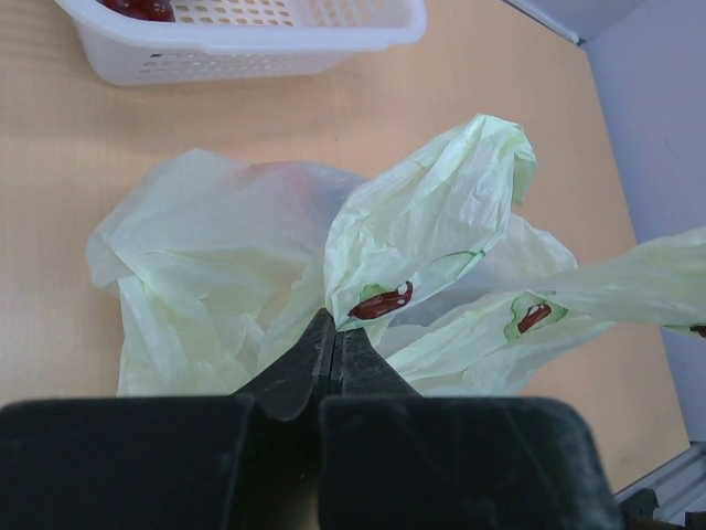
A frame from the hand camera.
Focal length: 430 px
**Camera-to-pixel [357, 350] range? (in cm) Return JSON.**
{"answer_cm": 10.4}

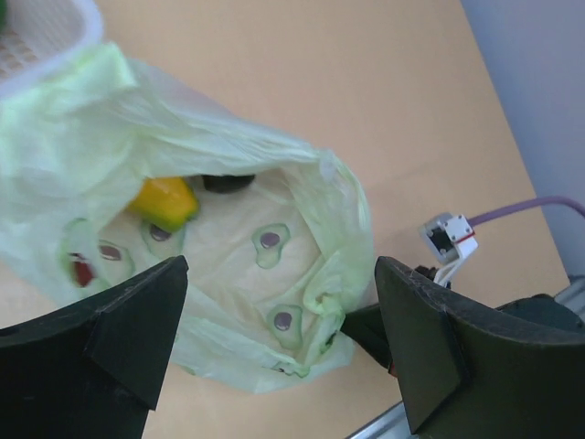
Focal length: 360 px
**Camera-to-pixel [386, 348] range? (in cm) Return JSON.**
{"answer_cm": 36.4}

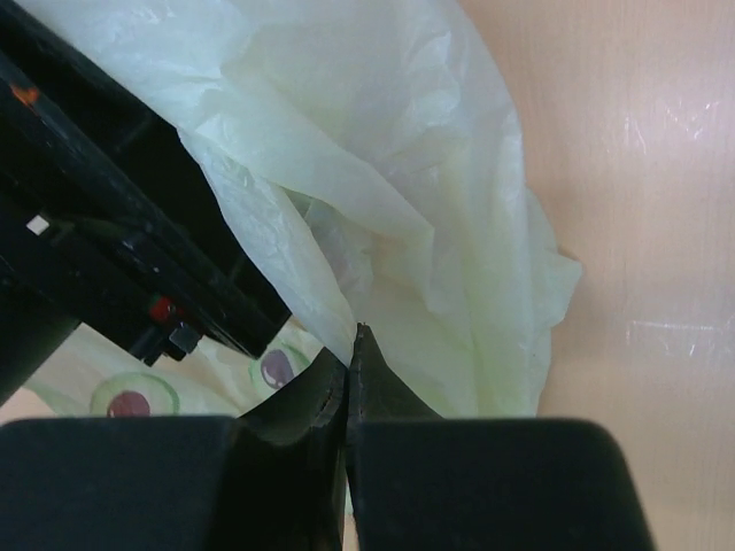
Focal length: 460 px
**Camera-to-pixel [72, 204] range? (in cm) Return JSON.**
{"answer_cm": 11.3}

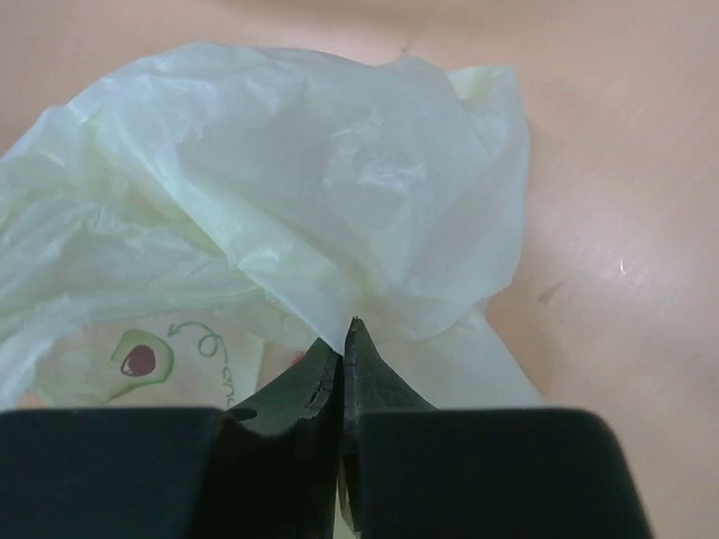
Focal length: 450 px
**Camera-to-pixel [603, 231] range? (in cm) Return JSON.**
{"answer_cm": 23.1}

